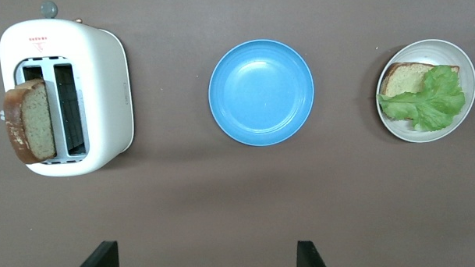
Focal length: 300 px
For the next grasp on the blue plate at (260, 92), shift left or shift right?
right

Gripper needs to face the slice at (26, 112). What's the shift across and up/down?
9.5 inches to the left, 2.7 inches up

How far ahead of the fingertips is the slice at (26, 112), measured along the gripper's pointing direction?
roughly 8.5 inches

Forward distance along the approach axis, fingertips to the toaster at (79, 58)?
roughly 10.2 inches

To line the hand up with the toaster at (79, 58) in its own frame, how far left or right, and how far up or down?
7.6 inches to the left, 5.6 inches up

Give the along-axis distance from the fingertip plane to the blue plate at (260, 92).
roughly 16.9 inches

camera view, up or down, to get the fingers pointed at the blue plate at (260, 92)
up

